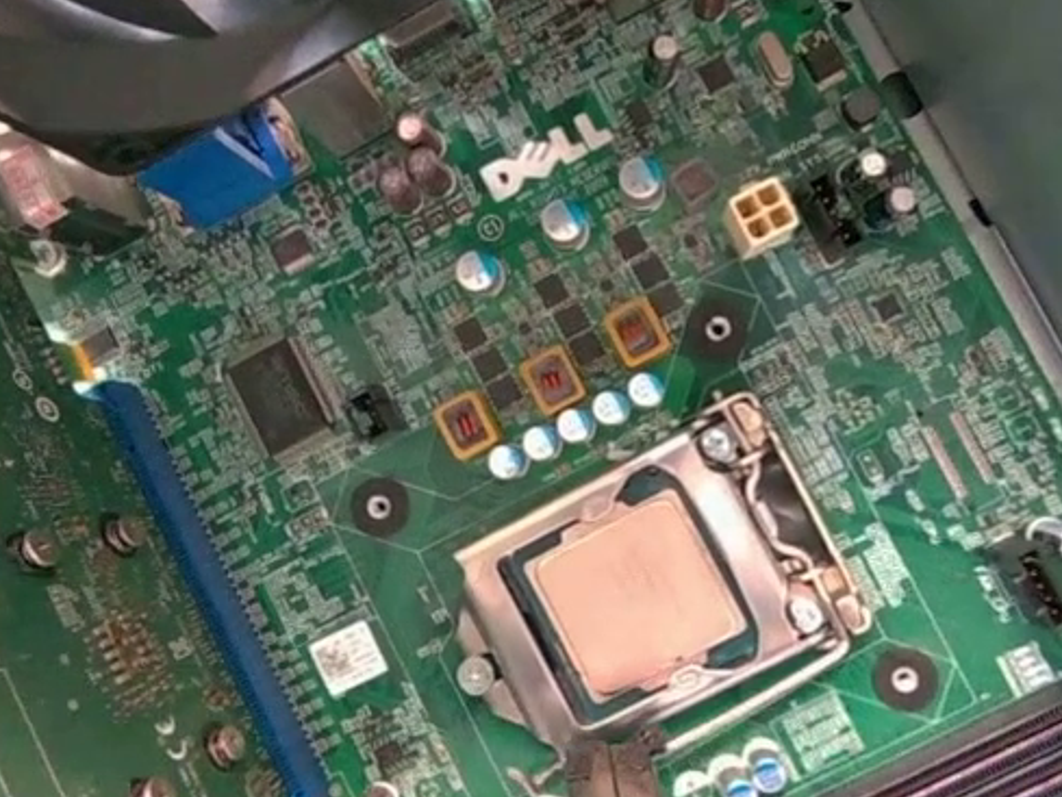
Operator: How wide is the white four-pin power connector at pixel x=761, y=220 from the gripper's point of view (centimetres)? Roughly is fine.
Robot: ~1 centimetre.
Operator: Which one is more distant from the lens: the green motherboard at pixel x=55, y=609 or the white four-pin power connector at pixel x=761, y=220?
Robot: The white four-pin power connector.
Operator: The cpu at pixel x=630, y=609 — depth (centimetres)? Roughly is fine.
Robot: ~16 centimetres.
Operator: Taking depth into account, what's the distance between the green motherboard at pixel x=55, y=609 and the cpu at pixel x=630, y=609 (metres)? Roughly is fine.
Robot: ~0.09 metres.
